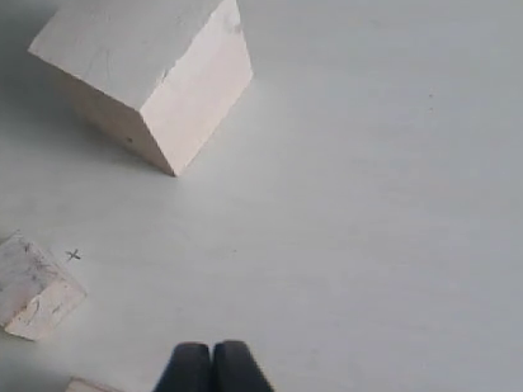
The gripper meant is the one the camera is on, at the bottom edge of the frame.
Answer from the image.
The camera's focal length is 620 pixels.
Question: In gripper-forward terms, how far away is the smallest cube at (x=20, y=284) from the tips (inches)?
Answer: 7.6 inches

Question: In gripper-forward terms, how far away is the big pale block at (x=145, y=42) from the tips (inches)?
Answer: 9.0 inches

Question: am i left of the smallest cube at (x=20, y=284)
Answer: No

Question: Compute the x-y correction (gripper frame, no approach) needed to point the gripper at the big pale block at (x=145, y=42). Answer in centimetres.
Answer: 2.9 centimetres to the left, 4.5 centimetres up

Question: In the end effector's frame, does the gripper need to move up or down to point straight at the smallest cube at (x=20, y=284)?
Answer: Down

